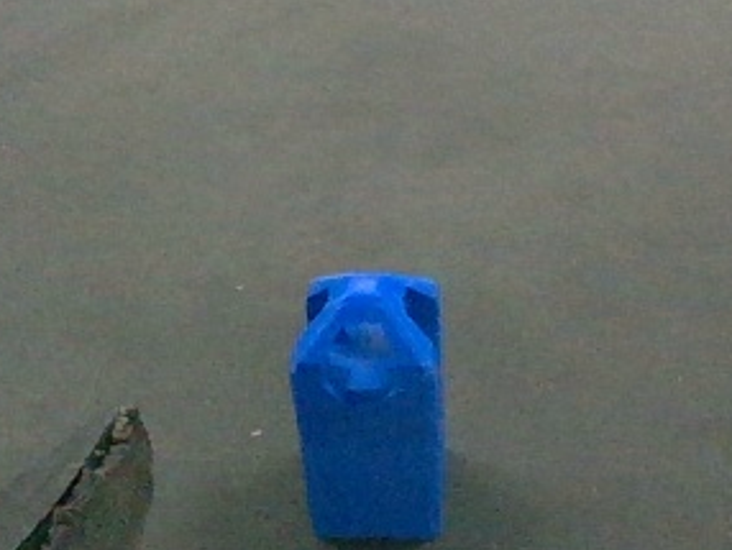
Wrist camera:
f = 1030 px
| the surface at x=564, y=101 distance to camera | 66.8cm |
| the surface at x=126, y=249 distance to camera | 53.2cm |
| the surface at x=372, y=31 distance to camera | 78.2cm |
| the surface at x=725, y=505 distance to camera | 36.5cm |
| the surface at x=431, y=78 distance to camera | 70.7cm |
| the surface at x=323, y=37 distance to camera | 77.3cm |
